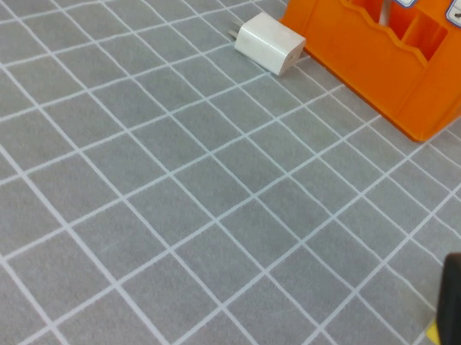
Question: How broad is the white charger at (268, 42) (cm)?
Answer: Approx. 4.3 cm

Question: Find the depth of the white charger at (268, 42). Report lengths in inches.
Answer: Approx. 18.6 in

